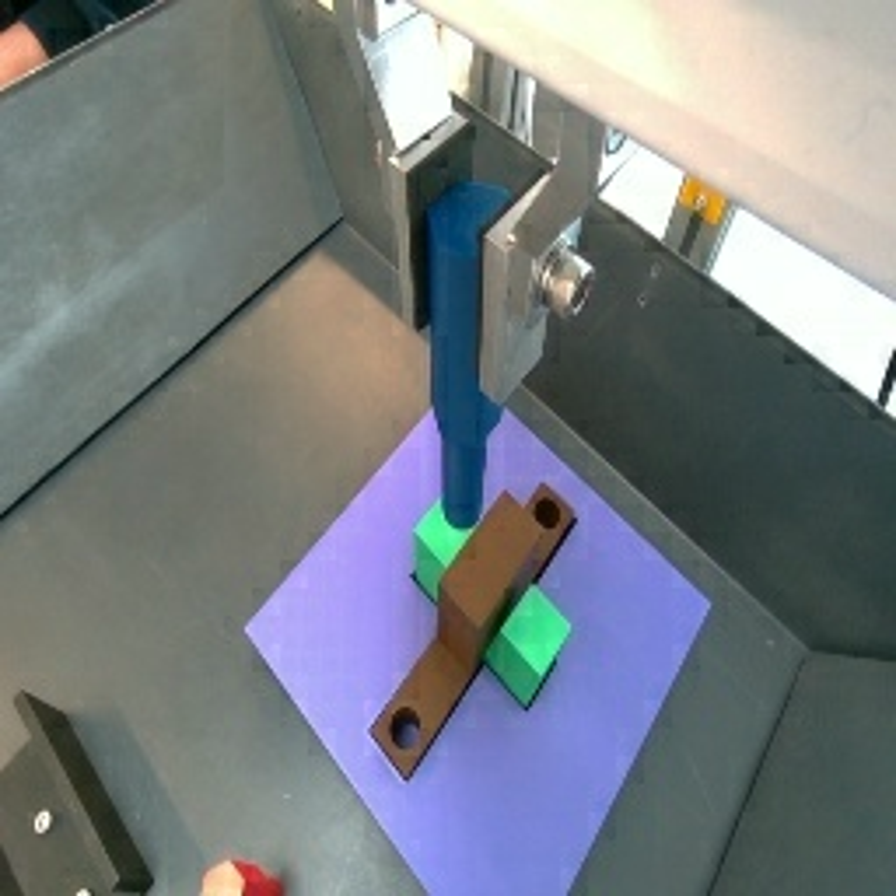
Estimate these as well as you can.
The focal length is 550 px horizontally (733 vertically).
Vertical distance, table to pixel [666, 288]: 12.9 cm
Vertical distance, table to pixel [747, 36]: 38.7 cm
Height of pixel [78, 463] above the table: 0.0 cm
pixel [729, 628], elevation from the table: 0.0 cm
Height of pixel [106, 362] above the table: 2.8 cm
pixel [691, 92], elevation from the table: 38.2 cm
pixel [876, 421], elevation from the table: 14.4 cm
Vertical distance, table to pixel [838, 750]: 3.6 cm
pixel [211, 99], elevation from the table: 10.0 cm
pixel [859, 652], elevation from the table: 2.5 cm
